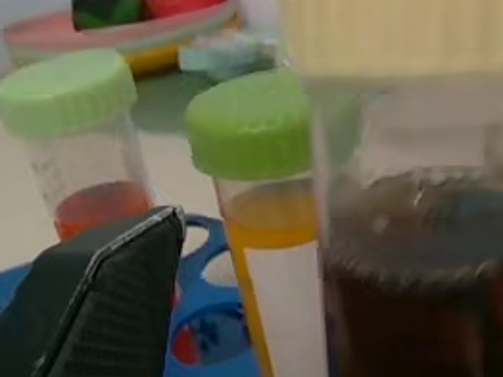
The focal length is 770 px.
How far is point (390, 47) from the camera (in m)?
0.068
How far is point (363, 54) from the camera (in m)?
0.069
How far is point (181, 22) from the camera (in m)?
0.640
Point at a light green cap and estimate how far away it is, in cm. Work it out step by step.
Pixel: (77, 91)
Edges: (1, 115), (131, 76)
Size in pixels = √((131 − 1)² + (115 − 76)²) = 136 px
Real size ≈ 3.4 cm
Distance = focal length × real size / size in pixels = 770 × 3.4 / 136 = 19.2 cm
